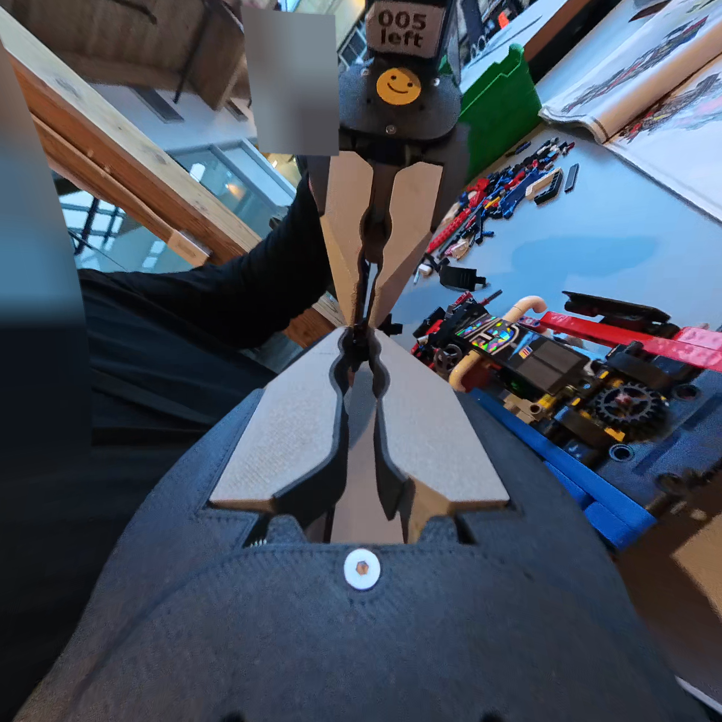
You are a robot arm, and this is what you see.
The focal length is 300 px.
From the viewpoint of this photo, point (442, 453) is 75 mm away.
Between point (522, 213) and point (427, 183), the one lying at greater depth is point (522, 213).
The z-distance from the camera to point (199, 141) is 3891 mm.
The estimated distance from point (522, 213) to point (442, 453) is 407 mm.
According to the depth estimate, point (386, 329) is 202 mm from the camera.
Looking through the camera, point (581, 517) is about 61 mm away.
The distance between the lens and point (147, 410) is 289 mm.
